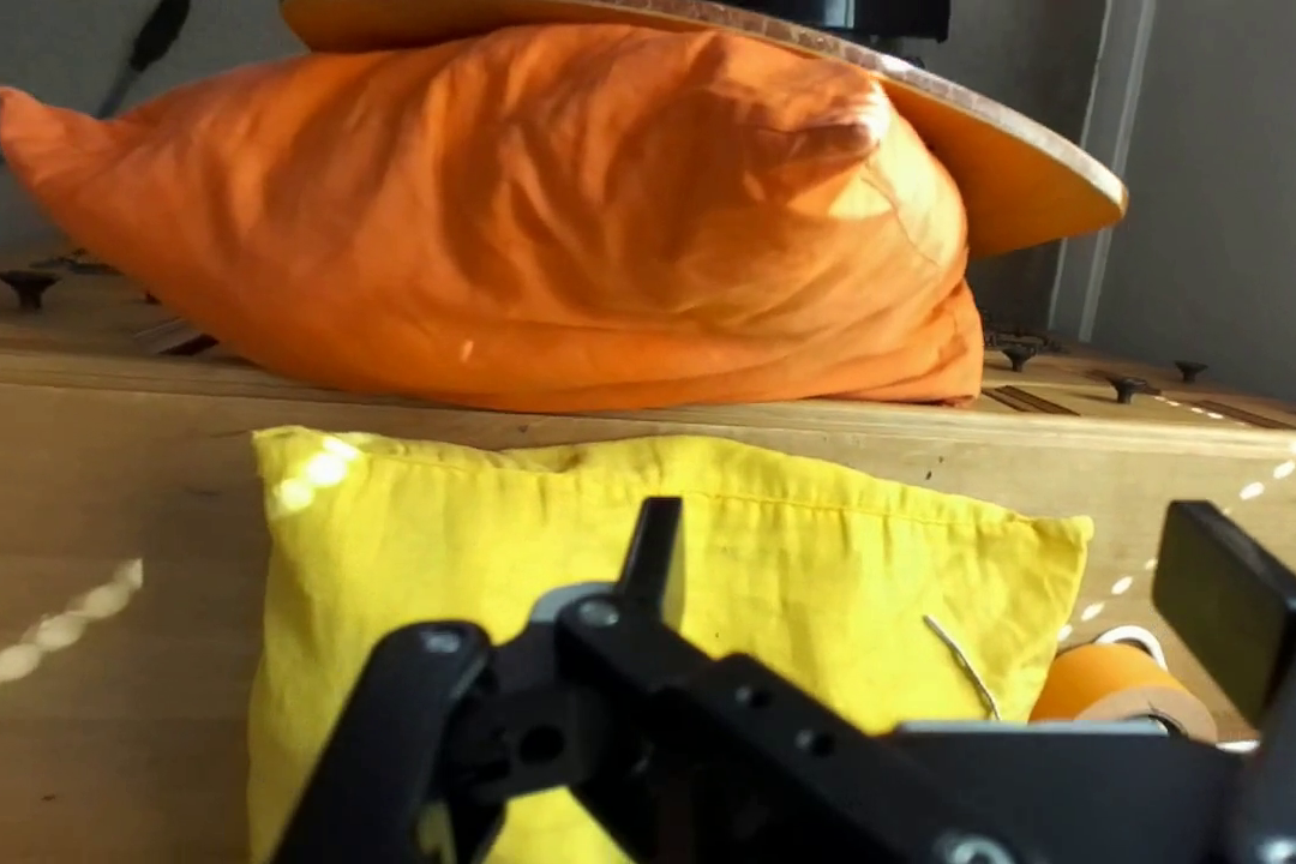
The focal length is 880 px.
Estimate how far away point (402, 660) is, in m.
0.103
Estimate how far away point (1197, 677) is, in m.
0.589
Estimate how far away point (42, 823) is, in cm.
46.3
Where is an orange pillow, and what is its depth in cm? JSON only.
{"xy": [553, 240], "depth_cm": 34.2}
